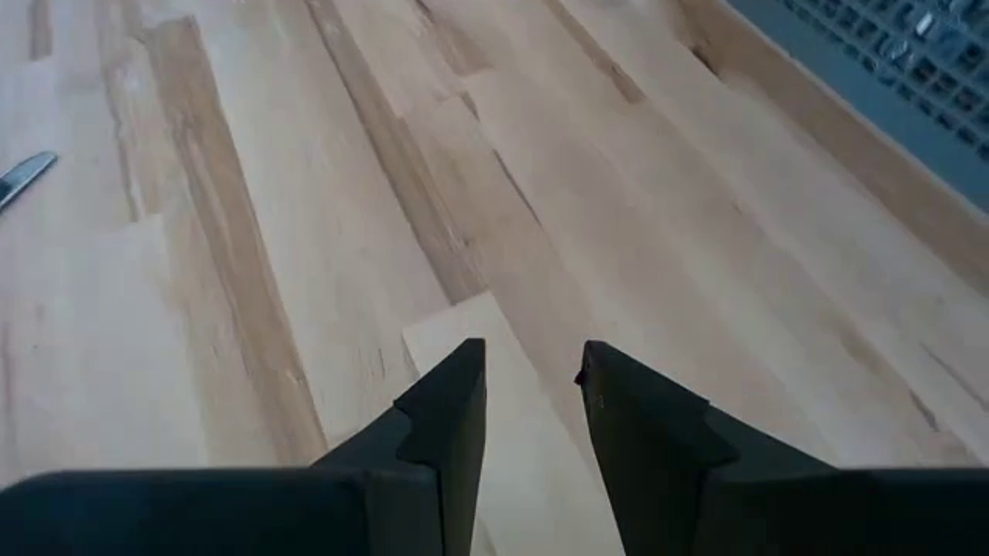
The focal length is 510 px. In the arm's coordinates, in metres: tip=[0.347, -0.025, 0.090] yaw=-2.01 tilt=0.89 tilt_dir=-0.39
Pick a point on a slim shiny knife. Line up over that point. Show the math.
Slim shiny knife: at (25, 172)
Where the gripper would land: (535, 459)
Offset right in the image ≈ -0.273 m
Offset up in the image ≈ 0.148 m
Image right, in the arm's axes = (cos(yaw), sin(yaw)) = (cos(-2.01), sin(-2.01)) = (-0.425, -0.905)
Image up, in the arm's axes = (-sin(yaw), cos(yaw)) = (0.905, -0.425)
Move = offset right × image right + offset up × image up = -0.273 × (-0.425, -0.905) + 0.148 × (0.905, -0.425) = (0.250, 0.184) m
Goal = tip + move = (0.347, -0.025) + (0.250, 0.184) = (0.597, 0.159) m
Distance to move = √(0.250² + 0.184²) = 0.310 m
Lined up to begin with (within 0.02 m)? 0.310 ≥ 0.02, so no
